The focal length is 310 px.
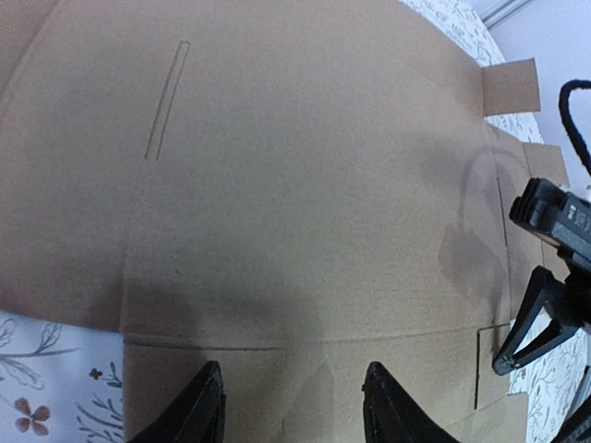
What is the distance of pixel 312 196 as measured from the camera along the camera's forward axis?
0.444 ft

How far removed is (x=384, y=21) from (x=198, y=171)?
7.90 inches

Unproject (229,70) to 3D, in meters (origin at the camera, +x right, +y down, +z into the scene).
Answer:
(-0.029, -0.066, 0.131)

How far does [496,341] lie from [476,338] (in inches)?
1.23

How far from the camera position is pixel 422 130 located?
0.191 metres

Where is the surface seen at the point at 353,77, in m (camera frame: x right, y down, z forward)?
(0.035, -0.081, 0.170)

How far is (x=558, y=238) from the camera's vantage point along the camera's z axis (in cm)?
10.6

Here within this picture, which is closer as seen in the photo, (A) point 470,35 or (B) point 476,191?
(B) point 476,191

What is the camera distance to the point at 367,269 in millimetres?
140

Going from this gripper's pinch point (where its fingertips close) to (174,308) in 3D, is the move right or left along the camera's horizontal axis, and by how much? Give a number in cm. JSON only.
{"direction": "left", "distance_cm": 4.0}

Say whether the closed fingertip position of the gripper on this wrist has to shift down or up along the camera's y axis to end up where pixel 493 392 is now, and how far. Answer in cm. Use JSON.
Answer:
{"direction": "down", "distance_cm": 7.5}

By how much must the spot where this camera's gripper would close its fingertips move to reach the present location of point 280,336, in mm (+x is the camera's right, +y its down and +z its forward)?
(-5, -8, 20)

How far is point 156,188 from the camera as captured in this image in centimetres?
10.4

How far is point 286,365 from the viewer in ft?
0.362

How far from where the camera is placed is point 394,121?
17.8 cm

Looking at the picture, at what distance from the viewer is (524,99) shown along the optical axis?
22.0 cm

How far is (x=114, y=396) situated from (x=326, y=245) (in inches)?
3.95

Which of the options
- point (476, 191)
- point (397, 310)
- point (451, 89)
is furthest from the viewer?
point (451, 89)

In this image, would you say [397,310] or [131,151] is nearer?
[131,151]

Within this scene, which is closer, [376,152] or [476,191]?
[376,152]

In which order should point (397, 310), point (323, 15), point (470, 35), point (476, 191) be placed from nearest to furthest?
1. point (397, 310)
2. point (323, 15)
3. point (476, 191)
4. point (470, 35)

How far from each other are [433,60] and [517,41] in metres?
0.458

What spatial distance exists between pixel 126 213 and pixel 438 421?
186 millimetres

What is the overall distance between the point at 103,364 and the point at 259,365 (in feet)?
0.179

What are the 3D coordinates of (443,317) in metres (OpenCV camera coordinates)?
(0.086, 0.058, 0.159)

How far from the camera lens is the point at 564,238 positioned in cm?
10.4

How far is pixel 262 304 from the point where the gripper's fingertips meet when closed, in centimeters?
3.1
